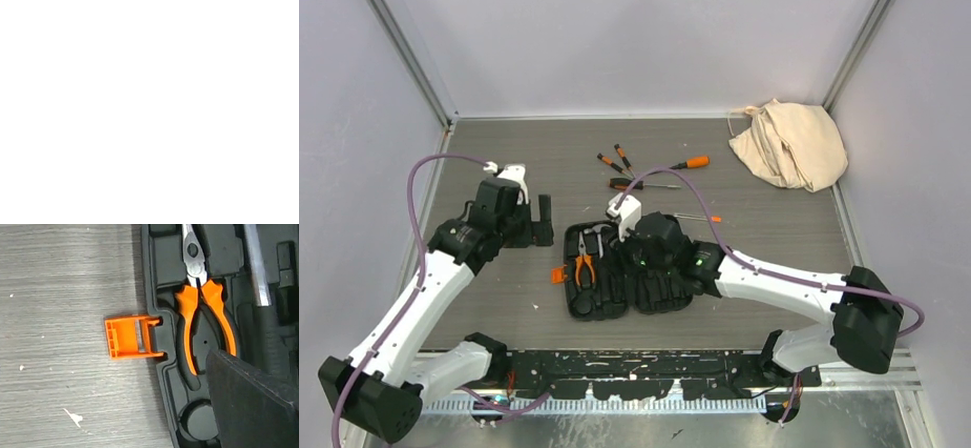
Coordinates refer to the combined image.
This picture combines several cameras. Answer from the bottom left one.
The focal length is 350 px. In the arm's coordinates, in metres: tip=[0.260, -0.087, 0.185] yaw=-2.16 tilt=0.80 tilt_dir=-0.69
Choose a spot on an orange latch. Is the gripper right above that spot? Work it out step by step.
Orange latch: pixel (128, 339)
Spot straight below the gripper: (81, 315)
Error right in the picture ≈ 0.043 m
Error up in the picture ≈ -0.021 m
Picture right, in the arm's axes = (cos(yaw), sin(yaw)) = (cos(-2.16), sin(-2.16)) = (-0.556, -0.831)
Picture up, in the arm's axes = (-sin(yaw), cos(yaw)) = (0.831, -0.556)
Move = error right * picture right + error up * picture up = 0.043 * (-0.556, -0.831) + (-0.021) * (0.831, -0.556) = (-0.041, -0.024) m
Target = tip + move = (0.260, -0.087) + (-0.041, -0.024) = (0.219, -0.111) m
Distance to move = sqrt((-0.041)^2 + (-0.024)^2) = 0.048 m
Lined up (within 0.02 m)? 0.048 >= 0.02, so no
